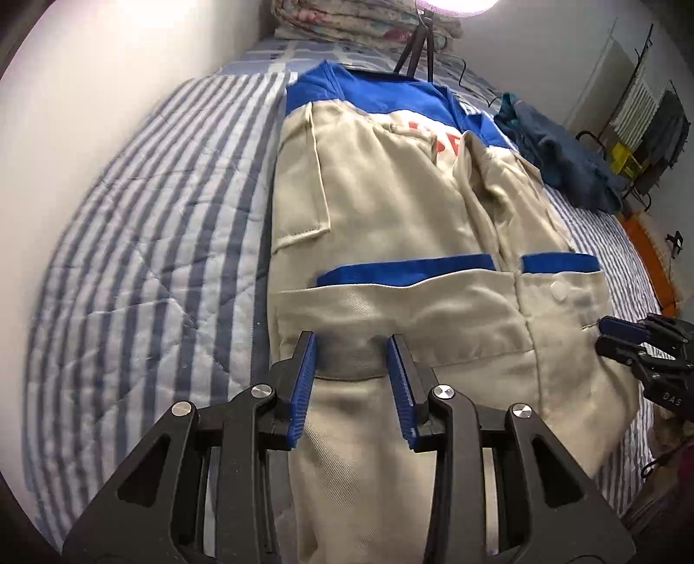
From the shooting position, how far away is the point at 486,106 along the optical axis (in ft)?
1.853

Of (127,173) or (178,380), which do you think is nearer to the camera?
(178,380)

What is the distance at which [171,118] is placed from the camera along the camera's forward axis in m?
0.274

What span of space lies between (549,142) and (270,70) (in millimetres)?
544

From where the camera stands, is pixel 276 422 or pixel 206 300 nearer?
pixel 276 422

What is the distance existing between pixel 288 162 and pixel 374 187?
68 millimetres

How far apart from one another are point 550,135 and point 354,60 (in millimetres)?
527

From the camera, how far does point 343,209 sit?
0.156 meters

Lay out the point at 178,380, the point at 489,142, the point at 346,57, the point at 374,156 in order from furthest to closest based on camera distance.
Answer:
1. the point at 346,57
2. the point at 489,142
3. the point at 374,156
4. the point at 178,380

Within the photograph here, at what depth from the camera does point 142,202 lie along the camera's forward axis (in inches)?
7.35

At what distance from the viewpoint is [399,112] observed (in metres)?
0.300

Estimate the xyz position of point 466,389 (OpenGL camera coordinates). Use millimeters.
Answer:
(59, -56, -118)

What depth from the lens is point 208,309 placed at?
0.155 metres

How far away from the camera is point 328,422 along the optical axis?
0.110m

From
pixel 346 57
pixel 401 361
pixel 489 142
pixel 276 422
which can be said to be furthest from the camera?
pixel 346 57

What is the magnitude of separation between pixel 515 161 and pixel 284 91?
33.7 centimetres

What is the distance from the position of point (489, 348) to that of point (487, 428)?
6.9 centimetres

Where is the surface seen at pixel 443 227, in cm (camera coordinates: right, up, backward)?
(6.2, 3.2, -16.7)

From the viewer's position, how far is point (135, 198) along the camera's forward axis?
18.9 cm

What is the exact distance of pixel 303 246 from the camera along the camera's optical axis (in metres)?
0.152

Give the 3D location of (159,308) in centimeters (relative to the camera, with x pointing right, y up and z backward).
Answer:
(-12.2, -2.0, -14.3)

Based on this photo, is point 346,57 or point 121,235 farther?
point 346,57

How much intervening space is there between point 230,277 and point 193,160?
158 mm
